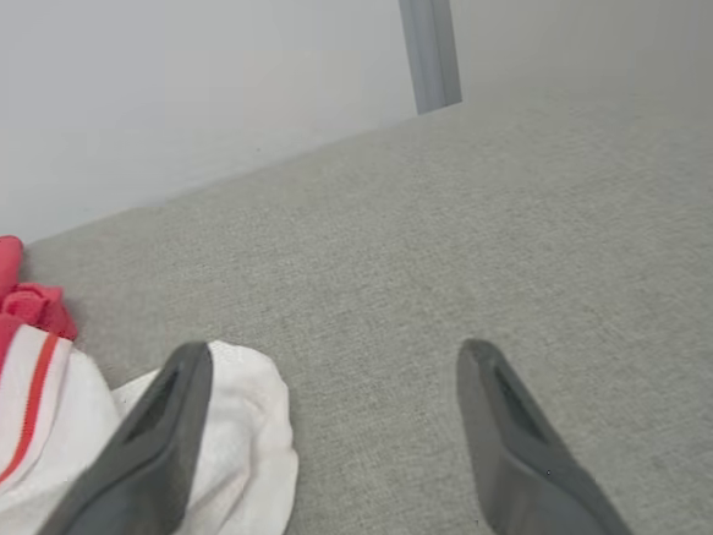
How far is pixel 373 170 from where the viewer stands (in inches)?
13.37

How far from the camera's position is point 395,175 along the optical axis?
12.97 inches

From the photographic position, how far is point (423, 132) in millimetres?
374

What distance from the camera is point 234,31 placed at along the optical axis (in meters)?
0.49

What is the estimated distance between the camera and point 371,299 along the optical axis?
24.3 cm

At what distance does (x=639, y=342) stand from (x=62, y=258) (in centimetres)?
29.1

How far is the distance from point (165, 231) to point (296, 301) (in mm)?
118

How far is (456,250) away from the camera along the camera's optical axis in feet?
0.86

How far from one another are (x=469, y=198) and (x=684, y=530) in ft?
0.57

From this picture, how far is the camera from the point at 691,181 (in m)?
0.27

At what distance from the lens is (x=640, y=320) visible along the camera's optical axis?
0.21 m

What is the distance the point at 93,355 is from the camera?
24.9 centimetres

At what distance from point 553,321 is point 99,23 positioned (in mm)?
421

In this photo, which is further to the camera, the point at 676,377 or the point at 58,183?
the point at 58,183

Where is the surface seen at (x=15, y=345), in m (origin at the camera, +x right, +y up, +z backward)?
(-0.110, -0.025, -0.188)

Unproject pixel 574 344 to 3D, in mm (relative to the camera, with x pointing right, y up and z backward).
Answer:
(72, -26, -207)

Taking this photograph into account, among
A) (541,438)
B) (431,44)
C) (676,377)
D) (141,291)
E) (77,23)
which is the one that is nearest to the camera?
(541,438)

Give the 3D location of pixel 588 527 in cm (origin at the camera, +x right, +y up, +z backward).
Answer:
(2.7, -3.0, -7.1)

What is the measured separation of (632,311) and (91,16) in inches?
17.36

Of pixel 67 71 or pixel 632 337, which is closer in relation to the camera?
pixel 632 337

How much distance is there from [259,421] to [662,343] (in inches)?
5.20

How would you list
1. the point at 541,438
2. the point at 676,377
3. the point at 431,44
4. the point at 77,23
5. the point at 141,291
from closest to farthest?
the point at 541,438
the point at 676,377
the point at 141,291
the point at 77,23
the point at 431,44

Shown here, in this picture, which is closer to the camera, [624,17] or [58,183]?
[58,183]
